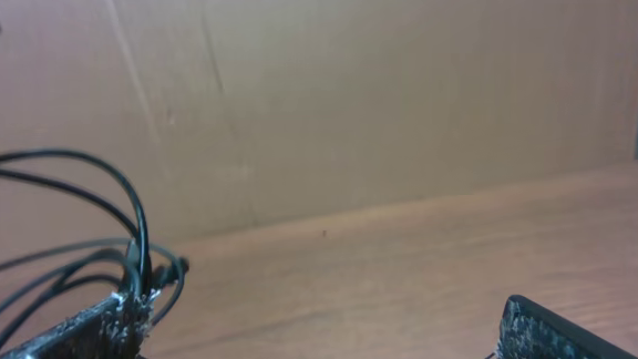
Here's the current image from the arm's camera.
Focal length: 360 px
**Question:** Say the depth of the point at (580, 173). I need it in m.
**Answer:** 0.582 meters.

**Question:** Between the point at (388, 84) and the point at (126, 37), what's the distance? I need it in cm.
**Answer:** 42.4 centimeters.

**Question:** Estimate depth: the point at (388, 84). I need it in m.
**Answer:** 0.578 meters.

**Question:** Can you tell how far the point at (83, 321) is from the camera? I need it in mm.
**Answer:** 73 millimeters.

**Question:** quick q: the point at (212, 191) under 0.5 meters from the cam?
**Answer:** No.

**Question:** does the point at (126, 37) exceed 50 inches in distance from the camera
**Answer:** No.

